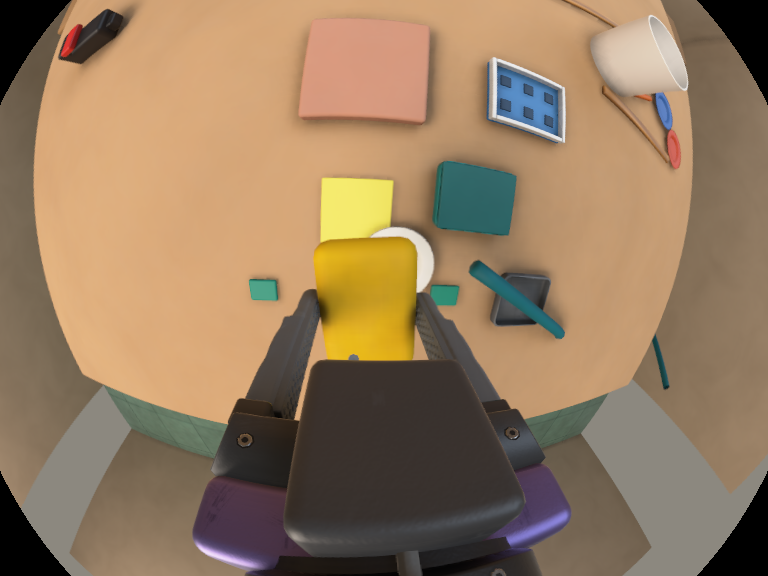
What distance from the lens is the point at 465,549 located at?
2.4 centimetres

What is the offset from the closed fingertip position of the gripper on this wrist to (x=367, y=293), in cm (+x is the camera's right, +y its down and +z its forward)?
(0.2, -0.6, -2.6)

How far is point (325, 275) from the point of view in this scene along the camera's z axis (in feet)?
0.448

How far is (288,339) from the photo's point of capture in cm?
10.5

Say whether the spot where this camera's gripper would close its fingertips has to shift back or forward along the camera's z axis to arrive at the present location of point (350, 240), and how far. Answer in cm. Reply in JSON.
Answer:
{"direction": "back", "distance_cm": 3.0}

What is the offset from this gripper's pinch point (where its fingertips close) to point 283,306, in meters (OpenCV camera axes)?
(-0.124, 0.015, 0.158)

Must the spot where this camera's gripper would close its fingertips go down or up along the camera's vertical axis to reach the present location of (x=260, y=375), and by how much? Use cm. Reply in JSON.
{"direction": "down", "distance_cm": 2.3}

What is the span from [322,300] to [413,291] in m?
0.053

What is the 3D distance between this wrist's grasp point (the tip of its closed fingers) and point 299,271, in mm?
174

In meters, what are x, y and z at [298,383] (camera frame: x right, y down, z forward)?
(-0.034, 0.038, 0.094)

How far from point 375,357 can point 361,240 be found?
7.4 centimetres

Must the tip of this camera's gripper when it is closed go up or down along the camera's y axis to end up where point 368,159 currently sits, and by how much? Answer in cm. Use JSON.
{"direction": "up", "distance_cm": 15.6}

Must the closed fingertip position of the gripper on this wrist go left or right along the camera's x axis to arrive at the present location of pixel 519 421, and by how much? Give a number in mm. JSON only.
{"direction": "right", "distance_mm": 49}

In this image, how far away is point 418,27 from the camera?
184 mm

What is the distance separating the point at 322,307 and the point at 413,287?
0.054m

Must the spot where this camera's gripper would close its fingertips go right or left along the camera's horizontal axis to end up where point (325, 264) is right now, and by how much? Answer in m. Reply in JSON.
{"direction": "left", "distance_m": 0.020}

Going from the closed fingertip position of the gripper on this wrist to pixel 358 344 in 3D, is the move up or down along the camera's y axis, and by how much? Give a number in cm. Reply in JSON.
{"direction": "down", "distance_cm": 2.5}

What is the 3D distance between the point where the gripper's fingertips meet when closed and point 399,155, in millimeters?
192

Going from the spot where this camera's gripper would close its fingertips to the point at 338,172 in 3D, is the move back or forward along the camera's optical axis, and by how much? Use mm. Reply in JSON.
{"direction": "forward", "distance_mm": 101}

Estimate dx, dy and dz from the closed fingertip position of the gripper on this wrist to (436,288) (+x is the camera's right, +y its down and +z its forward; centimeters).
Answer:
(7.9, -0.9, 16.0)
